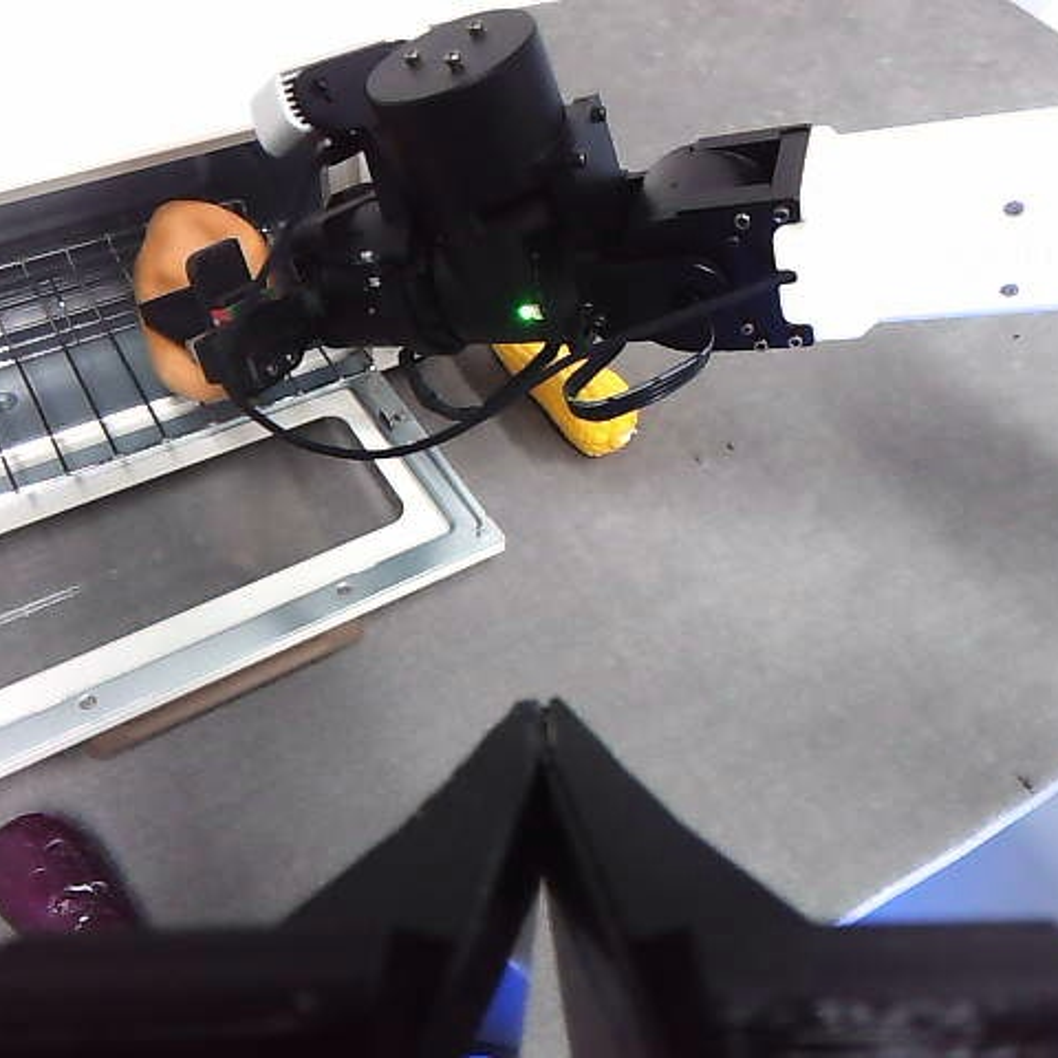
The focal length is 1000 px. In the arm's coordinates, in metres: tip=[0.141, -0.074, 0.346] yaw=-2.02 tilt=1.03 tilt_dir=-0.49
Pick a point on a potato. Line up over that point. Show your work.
Potato: at (181, 265)
Spot straight below the gripper: below the picture
Offset right in the picture ≈ -0.154 m
Offset up in the picture ≈ 0.335 m
Picture right, in the arm's axes = (cos(yaw), sin(yaw)) = (cos(-2.02), sin(-2.02)) = (-0.434, -0.901)
Picture up, in the arm's axes = (-sin(yaw), cos(yaw)) = (0.901, -0.434)
Move = offset right · picture right + offset up · picture up = -0.154 · (-0.434, -0.901) + 0.335 · (0.901, -0.434) = (0.369, -0.007) m
New position = tip + move = (0.141, -0.074) + (0.369, -0.007) = (0.510, -0.081) m
Length of the move = √(0.369² + (-0.007)²) = 0.369 m
Lined up before moving (within 0.02 m)? 0.369 ≥ 0.02, so no
